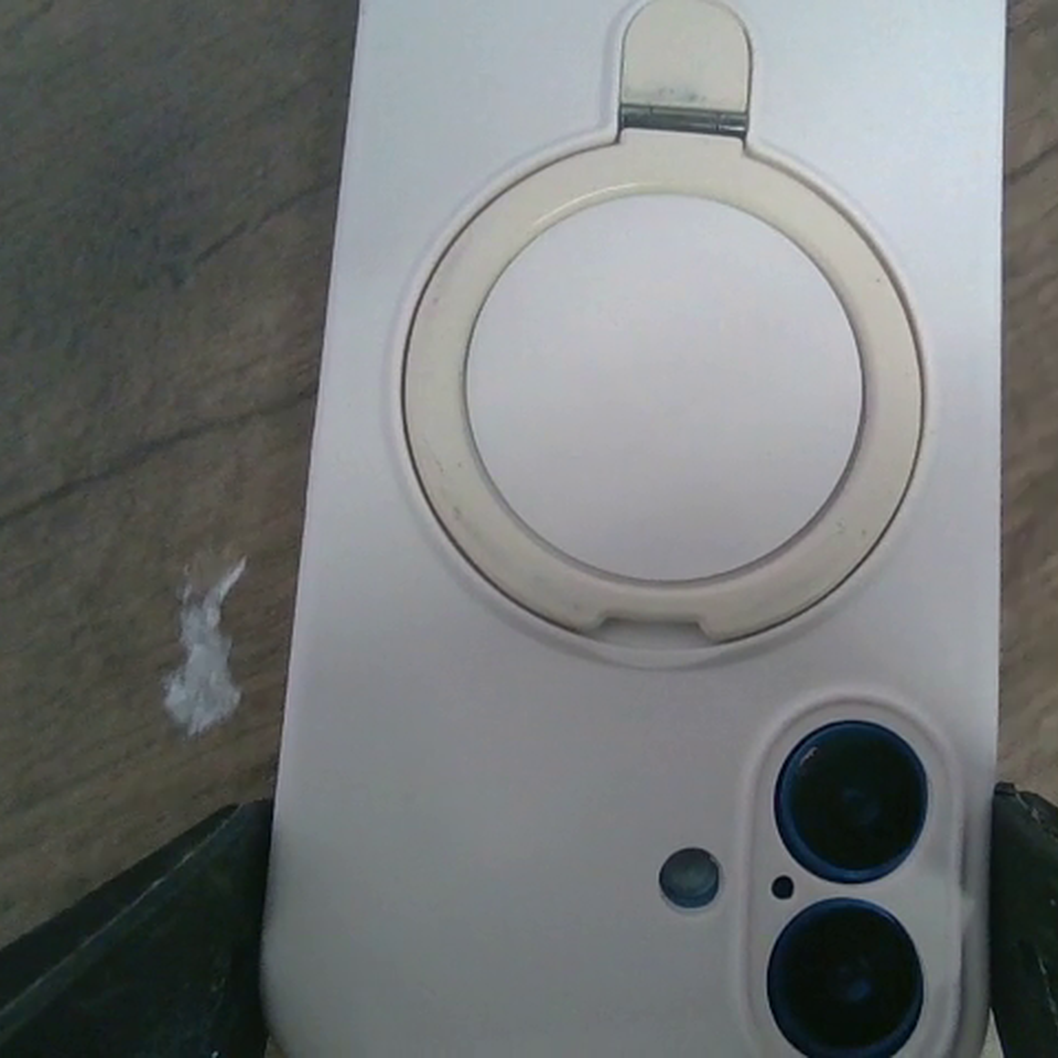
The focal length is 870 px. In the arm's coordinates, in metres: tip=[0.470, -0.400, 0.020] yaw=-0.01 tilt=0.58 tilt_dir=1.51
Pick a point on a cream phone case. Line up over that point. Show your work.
Cream phone case: at (635, 552)
Spot straight below the gripper: (629, 851)
Gap right in the picture ≈ 0.002 m
Gap up in the picture ≈ 0.032 m
Picture right, in the arm's axes = (cos(yaw), sin(yaw)) = (cos(-0.01), sin(-0.01)) = (1.000, -0.010)
Picture up, in the arm's axes = (-sin(yaw), cos(yaw)) = (0.010, 1.000)
Move = gap right * picture right + gap up * picture up = 0.002 * (1.000, -0.010) + 0.032 * (0.010, 1.000) = (0.002, 0.032) m
Goal = tip + move = (0.470, -0.400) + (0.002, 0.032) = (0.472, -0.368) m
Distance to move = sqrt(0.002^2 + 0.032^2) = 0.032 m
Lined up before moving (within 0.02 m)? 0.032 >= 0.02, so no
